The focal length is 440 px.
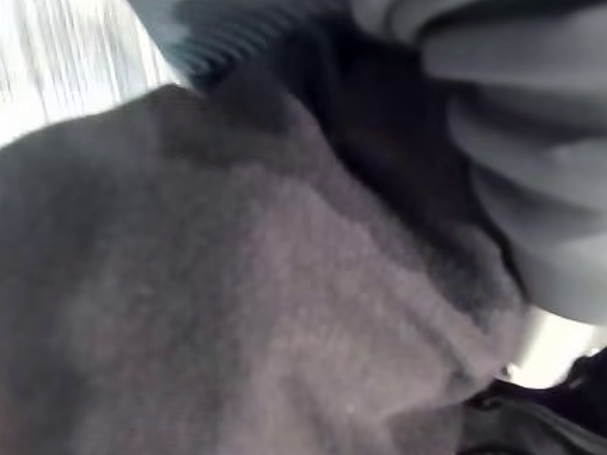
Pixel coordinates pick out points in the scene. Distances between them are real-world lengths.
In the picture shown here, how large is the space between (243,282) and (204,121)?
30 mm

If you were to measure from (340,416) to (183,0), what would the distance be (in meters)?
0.08

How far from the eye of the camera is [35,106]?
47.3 centimetres

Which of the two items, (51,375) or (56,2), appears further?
(56,2)

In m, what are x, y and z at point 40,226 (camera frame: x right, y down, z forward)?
(-0.037, 0.000, 0.069)

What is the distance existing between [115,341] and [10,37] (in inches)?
19.57

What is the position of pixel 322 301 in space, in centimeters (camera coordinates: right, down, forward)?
(0.3, 1.1, 6.4)

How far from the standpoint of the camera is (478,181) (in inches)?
2.42

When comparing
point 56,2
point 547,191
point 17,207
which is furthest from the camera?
point 56,2

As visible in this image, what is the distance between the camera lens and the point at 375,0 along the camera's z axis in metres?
0.06

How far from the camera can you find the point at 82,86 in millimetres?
486

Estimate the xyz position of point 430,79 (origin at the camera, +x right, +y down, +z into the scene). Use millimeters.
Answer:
(21, -24, 71)

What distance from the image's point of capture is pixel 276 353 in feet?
0.20

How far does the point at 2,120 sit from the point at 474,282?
0.51m

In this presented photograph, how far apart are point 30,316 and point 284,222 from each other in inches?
1.36

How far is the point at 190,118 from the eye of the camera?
7.7cm

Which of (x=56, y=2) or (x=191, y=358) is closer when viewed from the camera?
(x=191, y=358)

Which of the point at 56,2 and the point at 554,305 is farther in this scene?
the point at 56,2

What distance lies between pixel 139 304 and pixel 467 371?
0.05m

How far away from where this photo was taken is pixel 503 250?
64mm

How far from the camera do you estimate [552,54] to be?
0.138 ft

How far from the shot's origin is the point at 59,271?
6.4 cm

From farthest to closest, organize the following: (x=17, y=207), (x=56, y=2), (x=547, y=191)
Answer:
(x=56, y=2) > (x=17, y=207) > (x=547, y=191)
